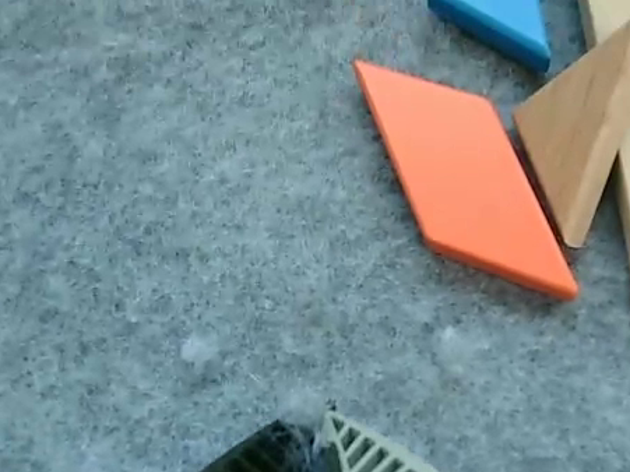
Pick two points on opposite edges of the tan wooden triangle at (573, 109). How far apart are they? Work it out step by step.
True size ≈ 2.2 cm
Opposite edges: (534, 94), (626, 131)
Size in the image = √((626 - 534)² + (131 - 94)²) = 99 px
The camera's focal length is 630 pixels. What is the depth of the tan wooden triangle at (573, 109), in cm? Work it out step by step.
Depth = focal length × true size / size in the image = 630 × 2.2 / 99 = 14.0 cm
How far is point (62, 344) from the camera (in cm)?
16.6
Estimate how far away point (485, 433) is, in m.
0.141
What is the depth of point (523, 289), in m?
0.145
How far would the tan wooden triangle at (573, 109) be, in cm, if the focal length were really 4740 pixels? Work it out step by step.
Depth = focal length × true size / size in the image = 4740 × 2.2 / 99 = 105.3 cm
